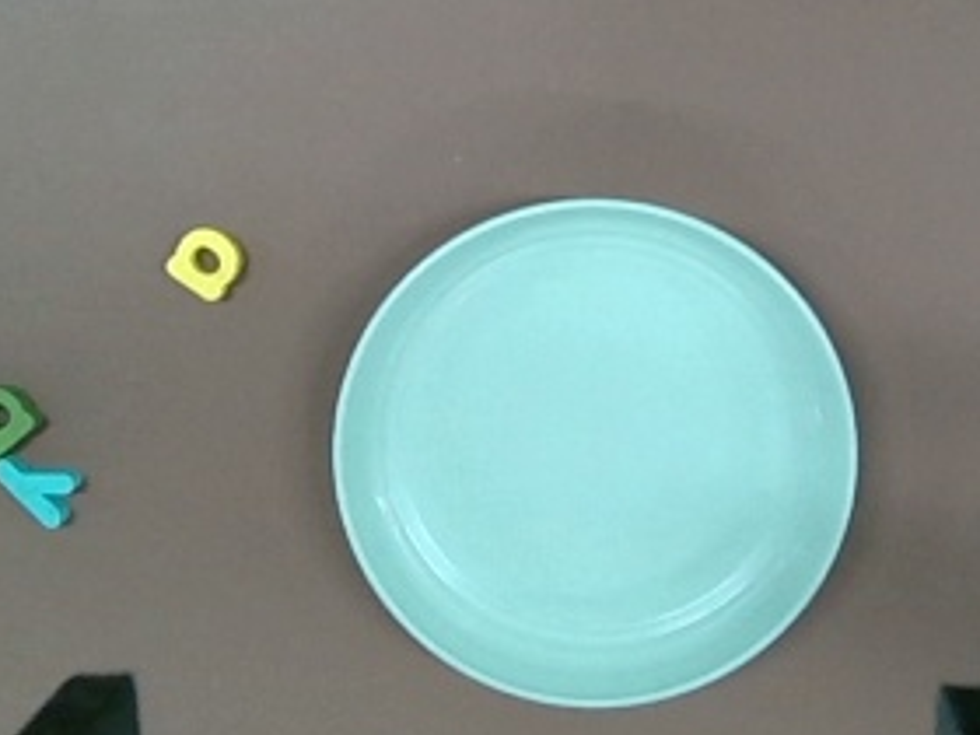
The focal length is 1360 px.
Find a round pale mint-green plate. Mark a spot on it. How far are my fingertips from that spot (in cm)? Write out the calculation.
Where the fingertips would meet: at (549, 715), depth ≈ 16.4 cm
Round pale mint-green plate: at (596, 425), depth ≈ 53.6 cm
Ahead = object depth − fingertip depth = 53.6 − 16.4 = 37.2 cm
Right of the fingertips ≈ -0.6 cm
Down from the fingertips ≈ 2.0 cm
Straight-line distance = √(ahead² + right² + down²) = √(37.2² + (-0.6)² + 2.0²) = 37.3 cm
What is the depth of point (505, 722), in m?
0.556
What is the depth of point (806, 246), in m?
0.531
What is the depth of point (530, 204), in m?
0.531
